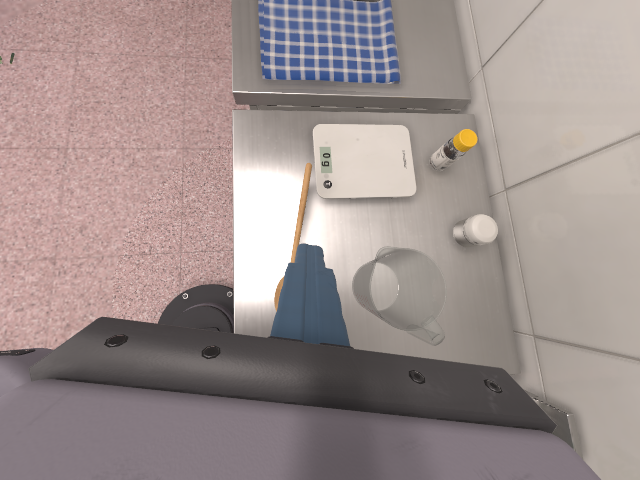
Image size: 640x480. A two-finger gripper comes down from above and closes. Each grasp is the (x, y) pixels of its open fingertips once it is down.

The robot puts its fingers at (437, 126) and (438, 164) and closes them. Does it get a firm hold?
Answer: No

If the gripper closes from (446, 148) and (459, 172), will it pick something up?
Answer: No

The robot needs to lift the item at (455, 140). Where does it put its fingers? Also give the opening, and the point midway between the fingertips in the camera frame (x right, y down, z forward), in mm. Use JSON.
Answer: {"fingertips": [[446, 136], [466, 158]], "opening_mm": 61, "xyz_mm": [277, -188, 491]}

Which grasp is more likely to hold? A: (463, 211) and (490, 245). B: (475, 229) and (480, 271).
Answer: A

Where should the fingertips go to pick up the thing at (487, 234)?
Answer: [[467, 212], [481, 250]]

